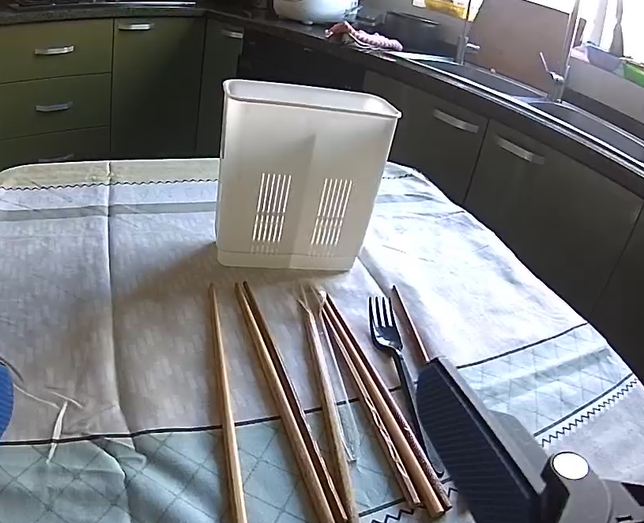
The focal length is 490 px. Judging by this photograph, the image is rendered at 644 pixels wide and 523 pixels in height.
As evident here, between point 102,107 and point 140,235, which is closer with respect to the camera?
point 140,235

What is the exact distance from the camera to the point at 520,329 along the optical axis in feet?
1.48

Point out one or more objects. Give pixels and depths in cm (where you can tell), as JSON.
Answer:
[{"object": "table", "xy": [74, 264], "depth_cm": 39.1}, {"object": "black plastic fork", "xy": [391, 350], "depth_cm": 38.8}, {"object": "sink counter", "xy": [574, 122]}, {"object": "empty white slotted utensil holder", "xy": [301, 178], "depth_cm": 40.0}]

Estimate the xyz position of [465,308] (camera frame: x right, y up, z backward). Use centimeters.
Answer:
(14.1, -4.6, -46.2)

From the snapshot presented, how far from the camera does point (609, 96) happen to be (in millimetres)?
1271

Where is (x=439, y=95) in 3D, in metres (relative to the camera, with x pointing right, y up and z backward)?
(0.299, 0.391, -1.111)

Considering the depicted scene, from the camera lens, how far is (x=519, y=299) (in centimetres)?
49.6

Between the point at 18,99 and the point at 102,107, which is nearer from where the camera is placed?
the point at 18,99

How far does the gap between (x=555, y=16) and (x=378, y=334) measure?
56.09 inches

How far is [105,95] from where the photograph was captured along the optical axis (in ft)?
5.46

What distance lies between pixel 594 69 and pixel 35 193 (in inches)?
60.37

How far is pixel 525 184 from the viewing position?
1006mm

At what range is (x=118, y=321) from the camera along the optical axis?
348mm

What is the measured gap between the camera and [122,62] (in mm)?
1630

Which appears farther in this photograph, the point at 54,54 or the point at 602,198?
the point at 54,54

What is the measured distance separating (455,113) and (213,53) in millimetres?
1117

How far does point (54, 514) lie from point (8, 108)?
1.71 metres

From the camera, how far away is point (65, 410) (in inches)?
10.57
